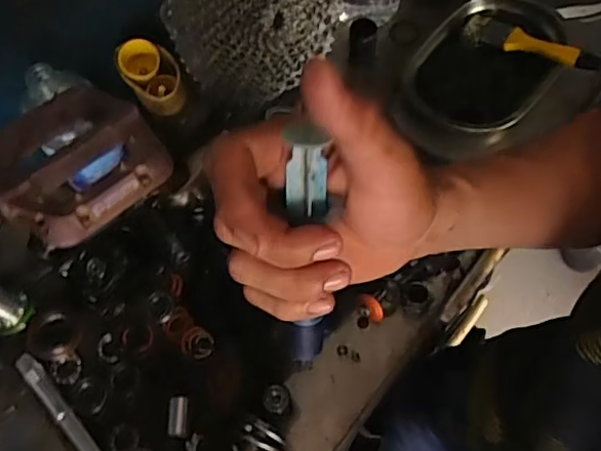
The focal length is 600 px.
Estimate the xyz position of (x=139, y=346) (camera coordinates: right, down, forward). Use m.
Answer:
(-0.153, 0.115, 0.584)

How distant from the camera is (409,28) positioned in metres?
0.755

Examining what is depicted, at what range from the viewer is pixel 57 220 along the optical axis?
340 mm

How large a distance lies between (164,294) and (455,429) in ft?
1.092

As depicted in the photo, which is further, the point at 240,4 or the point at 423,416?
the point at 423,416

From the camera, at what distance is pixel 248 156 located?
0.825ft

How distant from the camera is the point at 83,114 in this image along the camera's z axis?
40.0cm

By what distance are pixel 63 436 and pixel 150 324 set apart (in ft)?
0.400

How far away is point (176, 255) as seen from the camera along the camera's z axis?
0.622m

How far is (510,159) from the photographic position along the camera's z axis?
14.02 inches

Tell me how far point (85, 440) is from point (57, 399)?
0.151ft

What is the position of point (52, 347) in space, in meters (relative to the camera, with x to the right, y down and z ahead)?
(-0.235, 0.116, 0.586)

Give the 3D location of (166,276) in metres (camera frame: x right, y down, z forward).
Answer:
(-0.136, 0.051, 0.619)

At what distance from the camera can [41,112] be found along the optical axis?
1.279 ft

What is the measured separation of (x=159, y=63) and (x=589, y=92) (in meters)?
0.482

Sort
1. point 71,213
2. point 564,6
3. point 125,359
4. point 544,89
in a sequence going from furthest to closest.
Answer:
point 564,6 > point 544,89 > point 125,359 > point 71,213

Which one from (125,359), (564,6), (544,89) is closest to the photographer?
(125,359)

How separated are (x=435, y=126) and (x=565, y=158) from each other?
0.931ft

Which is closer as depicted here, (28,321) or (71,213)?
(71,213)

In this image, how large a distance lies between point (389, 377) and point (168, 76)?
0.393 metres

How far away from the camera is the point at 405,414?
2.370ft

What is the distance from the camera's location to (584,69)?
652mm

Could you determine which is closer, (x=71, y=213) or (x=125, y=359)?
(x=71, y=213)
